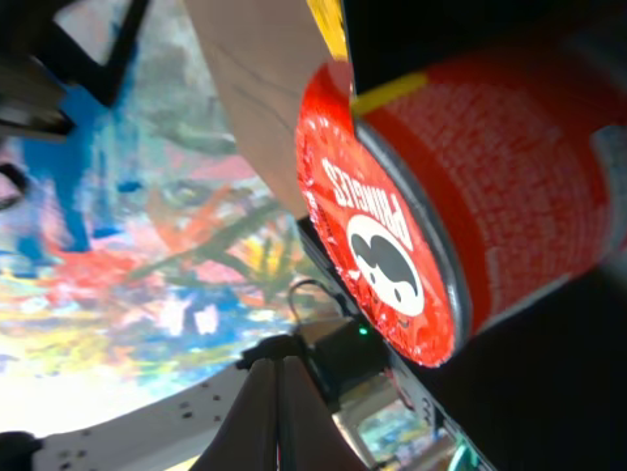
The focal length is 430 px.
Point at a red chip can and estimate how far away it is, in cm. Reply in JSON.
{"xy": [512, 168], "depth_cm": 8.1}
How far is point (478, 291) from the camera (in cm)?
8.3
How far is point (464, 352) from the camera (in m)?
0.202
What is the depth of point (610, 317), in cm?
17.5
